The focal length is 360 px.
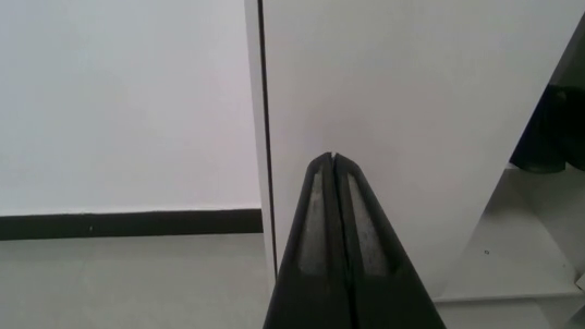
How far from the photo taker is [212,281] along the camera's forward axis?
645mm

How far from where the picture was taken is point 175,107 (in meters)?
0.555

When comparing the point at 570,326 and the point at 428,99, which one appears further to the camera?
the point at 570,326

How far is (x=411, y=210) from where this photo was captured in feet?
1.168

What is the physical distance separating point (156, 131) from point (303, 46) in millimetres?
410

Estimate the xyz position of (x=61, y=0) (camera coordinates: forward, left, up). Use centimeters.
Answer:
(46.2, 28.9, 20.5)

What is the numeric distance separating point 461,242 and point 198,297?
1.474 feet

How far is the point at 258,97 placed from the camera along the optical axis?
0.259 meters

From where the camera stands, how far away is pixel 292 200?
328 mm

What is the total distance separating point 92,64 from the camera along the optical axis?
1.683 ft

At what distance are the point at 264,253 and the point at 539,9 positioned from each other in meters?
0.576

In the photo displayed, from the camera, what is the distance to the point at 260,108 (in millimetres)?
265

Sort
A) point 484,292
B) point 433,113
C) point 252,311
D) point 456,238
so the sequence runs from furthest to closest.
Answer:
point 252,311 > point 484,292 > point 456,238 > point 433,113

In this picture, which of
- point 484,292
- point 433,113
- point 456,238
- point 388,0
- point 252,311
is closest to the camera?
point 388,0

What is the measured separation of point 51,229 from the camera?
69.9 centimetres

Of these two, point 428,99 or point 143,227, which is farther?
point 143,227

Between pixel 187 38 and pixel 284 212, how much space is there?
11.75 inches

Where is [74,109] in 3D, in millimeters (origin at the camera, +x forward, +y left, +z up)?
(555, 332, 83)

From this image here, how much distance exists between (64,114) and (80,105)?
34 mm

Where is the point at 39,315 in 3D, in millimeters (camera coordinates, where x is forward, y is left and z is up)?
(607, 433, -259)

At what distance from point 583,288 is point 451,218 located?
0.292 m

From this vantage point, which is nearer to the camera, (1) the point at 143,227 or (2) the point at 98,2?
(2) the point at 98,2

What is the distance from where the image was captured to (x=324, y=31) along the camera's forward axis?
235 mm
